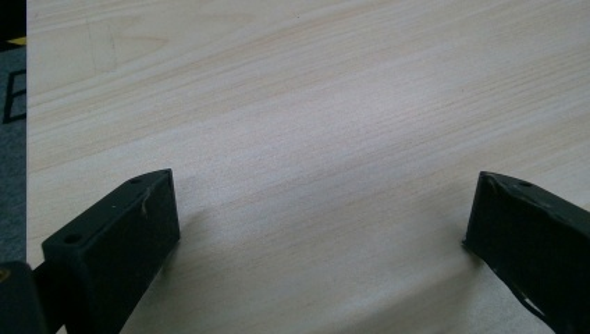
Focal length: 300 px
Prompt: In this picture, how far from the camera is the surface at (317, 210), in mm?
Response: Roughly 101 mm.

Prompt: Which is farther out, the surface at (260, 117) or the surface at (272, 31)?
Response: The surface at (272, 31).

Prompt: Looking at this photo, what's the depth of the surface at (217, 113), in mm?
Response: Roughly 119 mm.

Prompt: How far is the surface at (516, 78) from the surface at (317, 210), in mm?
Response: Roughly 102 mm.

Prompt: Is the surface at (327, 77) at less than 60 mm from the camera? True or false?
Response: False.

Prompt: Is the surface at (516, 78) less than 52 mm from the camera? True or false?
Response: False.

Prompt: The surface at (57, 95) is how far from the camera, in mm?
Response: Roughly 124 mm.

